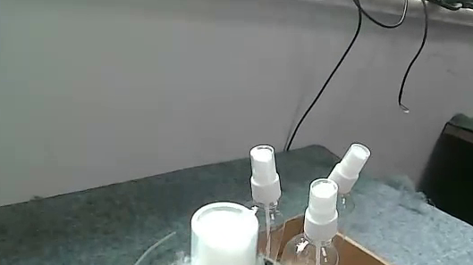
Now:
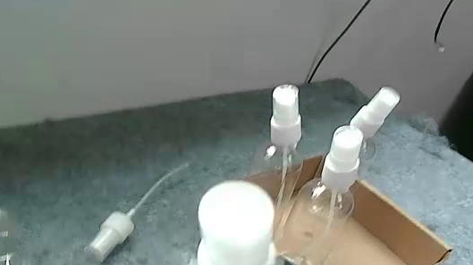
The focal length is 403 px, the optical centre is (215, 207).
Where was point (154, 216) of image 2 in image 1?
out of view
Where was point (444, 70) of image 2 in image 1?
[414, 133]
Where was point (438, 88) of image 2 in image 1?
[410, 150]
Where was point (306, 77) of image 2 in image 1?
[284, 145]
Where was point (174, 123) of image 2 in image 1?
[161, 194]
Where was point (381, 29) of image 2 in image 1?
[349, 100]
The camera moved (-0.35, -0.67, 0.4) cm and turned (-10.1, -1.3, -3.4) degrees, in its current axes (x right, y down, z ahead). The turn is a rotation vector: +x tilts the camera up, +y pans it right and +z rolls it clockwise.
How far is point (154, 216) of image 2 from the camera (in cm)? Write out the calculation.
Match in image 1: out of view, so can't triangulate
Depth ≈ 40.6 cm
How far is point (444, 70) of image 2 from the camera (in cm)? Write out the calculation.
Match in image 1: (414, 133)
Lens distortion: small
Corrected for the turn = (414, 133) rotated by (10.1, 1.3, 3.4) degrees = (442, 68)
Shift in x = 442 - 444 = -2 px, too small to triangulate
Depth ≈ 87.2 cm
